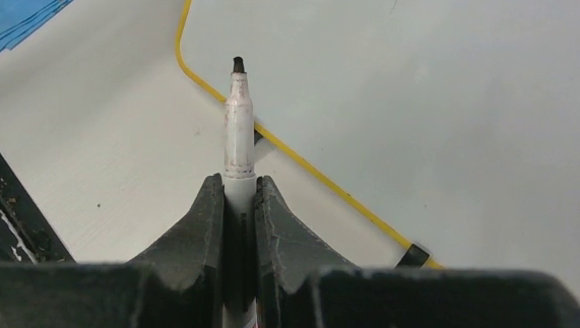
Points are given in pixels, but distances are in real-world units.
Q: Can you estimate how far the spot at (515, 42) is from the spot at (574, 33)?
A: About 25 millimetres
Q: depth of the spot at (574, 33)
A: About 224 millimetres
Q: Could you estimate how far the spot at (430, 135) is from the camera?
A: About 281 millimetres
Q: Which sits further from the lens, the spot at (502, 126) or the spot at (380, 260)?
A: The spot at (380, 260)
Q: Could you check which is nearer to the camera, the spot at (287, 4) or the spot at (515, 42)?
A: The spot at (515, 42)
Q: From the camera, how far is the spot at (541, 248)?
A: About 270 millimetres
